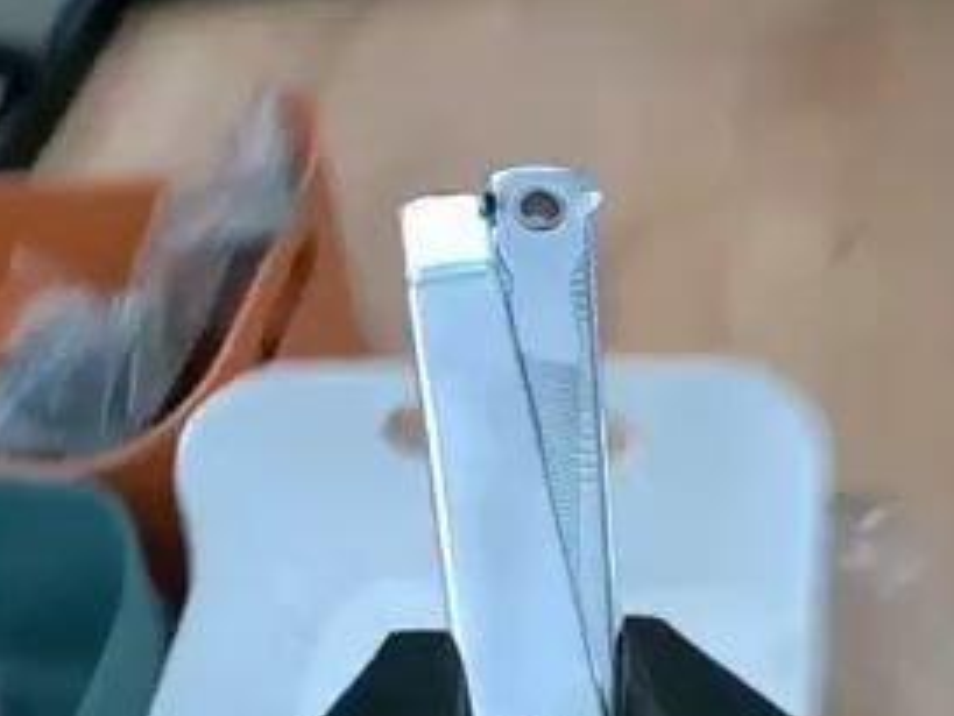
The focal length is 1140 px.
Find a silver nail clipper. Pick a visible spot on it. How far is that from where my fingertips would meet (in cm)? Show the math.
Where the fingertips would meet: pixel (544, 660), depth ≈ 11.0 cm
Silver nail clipper: pixel (504, 295), depth ≈ 10.6 cm
Forward = object depth - fingertip depth = 10.6 - 11.0 = -0.4 cm
Right of the fingertips ≈ -0.4 cm
Down from the fingertips ≈ -3.5 cm
Distance = √(forward² + right² + down²) = √((-0.4)² + (-0.4)² + (-3.5)²) = 3.5 cm
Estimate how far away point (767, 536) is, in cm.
22.8
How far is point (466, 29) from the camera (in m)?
0.47
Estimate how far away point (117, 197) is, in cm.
37.6
